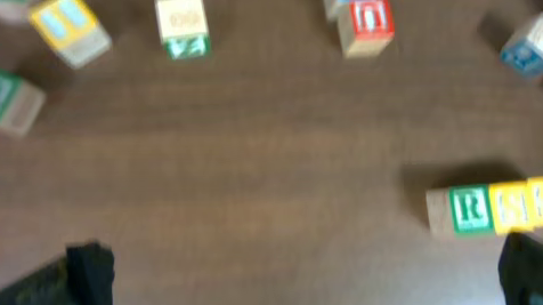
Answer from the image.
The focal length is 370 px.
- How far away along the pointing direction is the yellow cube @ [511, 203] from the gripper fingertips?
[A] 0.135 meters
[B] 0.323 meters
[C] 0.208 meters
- [A]
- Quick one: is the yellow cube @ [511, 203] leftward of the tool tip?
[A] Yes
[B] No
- [B]
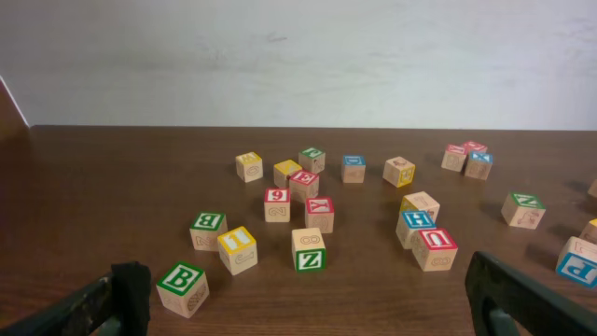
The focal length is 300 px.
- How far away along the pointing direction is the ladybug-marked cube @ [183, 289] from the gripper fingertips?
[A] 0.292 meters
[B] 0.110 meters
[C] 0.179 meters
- [B]
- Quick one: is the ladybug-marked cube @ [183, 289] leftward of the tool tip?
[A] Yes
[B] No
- [A]
